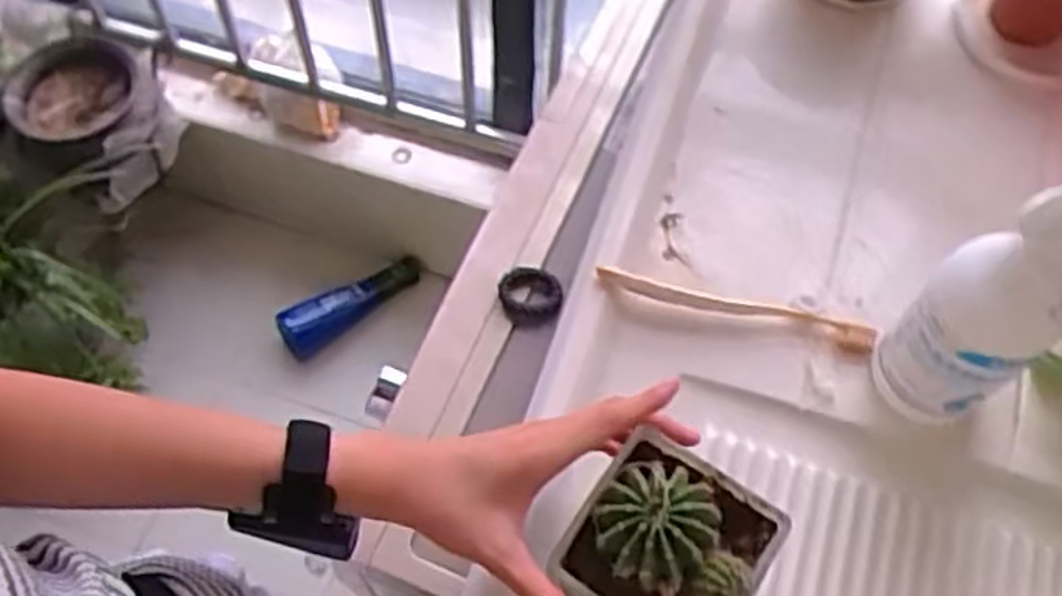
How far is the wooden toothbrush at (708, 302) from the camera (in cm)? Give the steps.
Edge pixels: (595, 268), (875, 342)
True size across the line of sight: about 19.2 cm
Apparent size = sqrt((875 - 595)^2 + (342 - 268)^2) = 290 px
Focal length: about 980 px
Depth = focal length * true size / apparent size = 980 * 19.2 / 290 = 64.9 cm
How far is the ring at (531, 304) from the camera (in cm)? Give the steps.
Edge pixels: (497, 296), (564, 296)
True size across the line of sight: about 5.1 cm
Apparent size = 564 - 497 = 67 px
Depth = focal length * true size / apparent size = 980 * 5.1 / 67 = 74.6 cm
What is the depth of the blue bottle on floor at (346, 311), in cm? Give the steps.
Edge pixels: (282, 339), (422, 269)
True size across the line of sight: about 27.2 cm
Apparent size = sqrt((422 - 282)^2 + (339 - 269)^2) = 157 px
Depth = focal length * true size / apparent size = 980 * 27.2 / 157 = 169.8 cm
